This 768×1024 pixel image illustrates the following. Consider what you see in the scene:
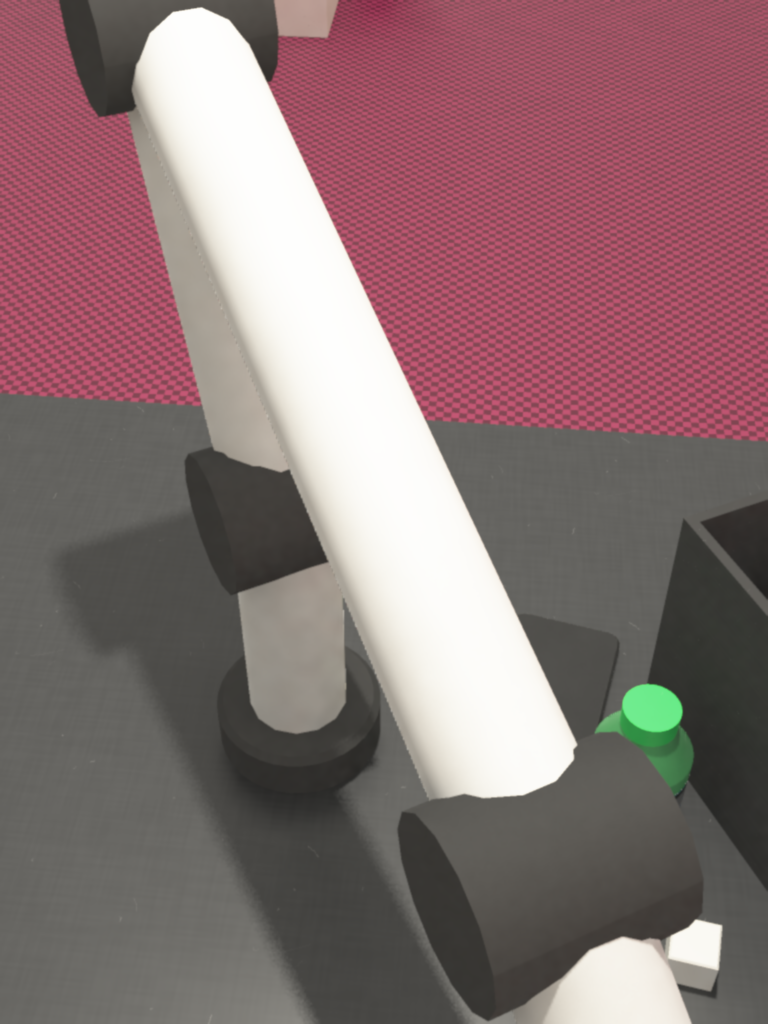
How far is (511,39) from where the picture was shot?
3.415 metres

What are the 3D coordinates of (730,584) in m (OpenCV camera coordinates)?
(0.177, 0.037, 0.671)

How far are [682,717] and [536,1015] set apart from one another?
34.8cm

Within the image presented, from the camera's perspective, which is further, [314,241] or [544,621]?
[544,621]

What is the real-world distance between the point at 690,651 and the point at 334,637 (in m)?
0.198

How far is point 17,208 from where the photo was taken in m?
2.825

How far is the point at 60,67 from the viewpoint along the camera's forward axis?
3.303 metres

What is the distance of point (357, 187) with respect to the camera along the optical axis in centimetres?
288.5

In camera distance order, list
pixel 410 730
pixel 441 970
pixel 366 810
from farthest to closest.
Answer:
pixel 366 810 → pixel 441 970 → pixel 410 730

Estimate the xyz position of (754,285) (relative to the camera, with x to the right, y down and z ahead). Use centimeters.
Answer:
(73.7, -45.1, 261.4)

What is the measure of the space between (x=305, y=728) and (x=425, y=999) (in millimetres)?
164

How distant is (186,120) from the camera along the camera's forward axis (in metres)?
0.550

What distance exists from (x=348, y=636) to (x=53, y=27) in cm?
306.4

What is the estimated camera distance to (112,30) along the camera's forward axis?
55.9 centimetres

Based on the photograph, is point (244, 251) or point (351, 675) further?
point (351, 675)

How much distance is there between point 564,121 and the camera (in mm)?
3099

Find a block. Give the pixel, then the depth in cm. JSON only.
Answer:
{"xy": [695, 954], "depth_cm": 67.4}

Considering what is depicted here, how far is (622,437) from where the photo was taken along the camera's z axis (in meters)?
1.002
